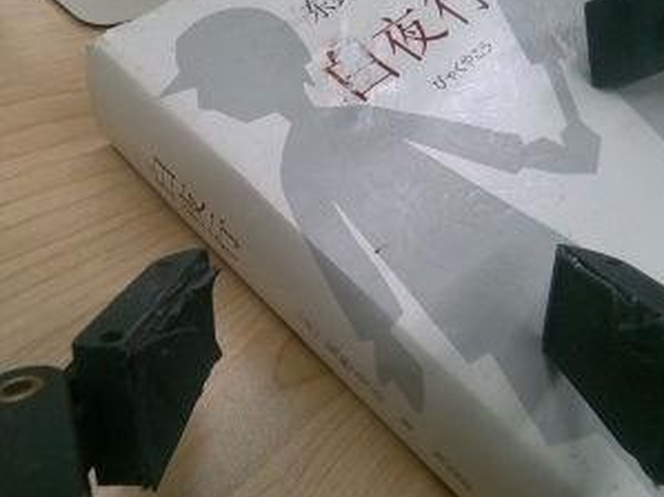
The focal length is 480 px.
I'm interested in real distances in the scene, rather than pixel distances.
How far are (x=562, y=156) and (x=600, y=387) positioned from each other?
74mm

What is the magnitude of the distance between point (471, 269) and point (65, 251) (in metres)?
0.110

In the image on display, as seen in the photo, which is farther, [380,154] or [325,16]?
[325,16]

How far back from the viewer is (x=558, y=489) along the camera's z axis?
0.281ft

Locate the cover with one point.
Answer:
(380, 360)

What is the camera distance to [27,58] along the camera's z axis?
0.180 m

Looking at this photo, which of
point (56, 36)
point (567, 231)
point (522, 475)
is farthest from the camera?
point (56, 36)

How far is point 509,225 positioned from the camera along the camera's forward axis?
0.371 feet

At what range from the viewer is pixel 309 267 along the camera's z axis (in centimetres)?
10.9

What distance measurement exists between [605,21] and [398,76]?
2.10 inches

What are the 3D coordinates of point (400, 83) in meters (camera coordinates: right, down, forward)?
(0.020, -0.048, 0.139)

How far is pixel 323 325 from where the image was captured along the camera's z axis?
12.2 centimetres

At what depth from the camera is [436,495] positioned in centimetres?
12.2

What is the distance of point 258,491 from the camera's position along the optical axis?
0.366 feet

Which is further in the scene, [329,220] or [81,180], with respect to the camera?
[81,180]

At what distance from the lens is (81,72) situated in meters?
0.184

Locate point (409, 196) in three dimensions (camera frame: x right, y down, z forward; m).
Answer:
(0.018, -0.012, 0.114)

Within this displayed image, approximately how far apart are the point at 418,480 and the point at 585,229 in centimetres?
7.6
